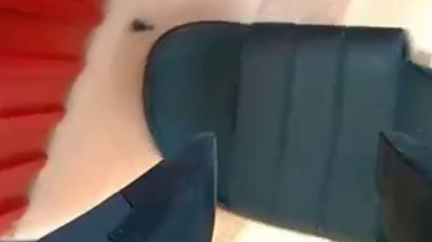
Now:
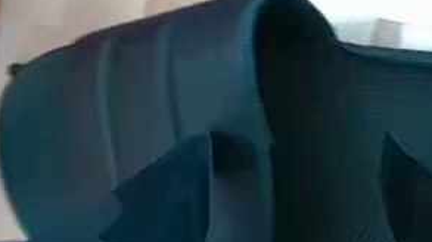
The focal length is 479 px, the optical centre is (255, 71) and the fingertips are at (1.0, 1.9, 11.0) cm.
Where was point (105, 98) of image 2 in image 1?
[280, 70]
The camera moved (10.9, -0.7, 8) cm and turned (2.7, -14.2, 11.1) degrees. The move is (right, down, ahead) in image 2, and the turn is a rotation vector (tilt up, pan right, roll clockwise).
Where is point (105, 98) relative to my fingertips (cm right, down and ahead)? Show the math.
Same point in image 1: (280, 70)
Lens distortion: small
Corrected for the turn = (280, 70) rotated by (-2.7, 14.2, -11.1) degrees = (404, 76)
Parallax in x = 404 - 105 = 299 px
Pixels from centre = 404 - 255 = 149 px
Depth = (focal length × move right - pixels from centre × move ahead) / parallax = (479 × 10.9 - 149 × 8) / 299 = (5221.1 - 1192) / 299 = 4029.1 / 299 = 13.5 cm
Right of the camera = (x - centre x) × depth / focal length = (105 - 255) × 13.5 / 479 = -4.2 cm
Down from the camera = (y - centre y) × depth / focal length = (98 - 71) × 13.5 / 479 = 0.8 cm
From the fingertips = (right, down, depth) - fingertips = (-4.2, 0.8, 13.5) - (1.0, 1.9, 11.0) = (-5.2, -1.1, 2.5) cm
If I closed now, would that point be between the fingertips? no
